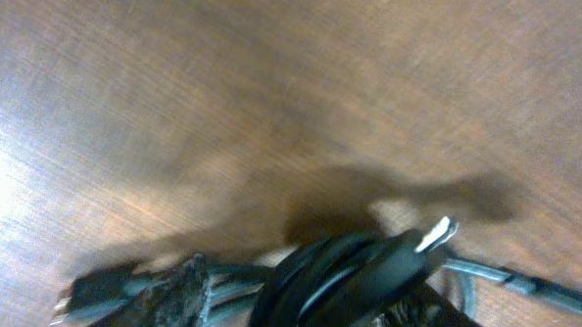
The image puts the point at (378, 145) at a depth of 13.3 cm.
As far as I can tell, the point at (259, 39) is 12.4 cm from the camera.
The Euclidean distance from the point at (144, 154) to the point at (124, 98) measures 2.2 cm.
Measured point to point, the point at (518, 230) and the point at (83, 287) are 18.7 cm apart.
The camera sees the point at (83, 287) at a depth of 12.4 cm.
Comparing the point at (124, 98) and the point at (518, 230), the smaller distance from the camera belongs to the point at (124, 98).
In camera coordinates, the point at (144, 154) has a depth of 12.3 cm.
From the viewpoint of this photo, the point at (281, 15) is 12.4 cm away.
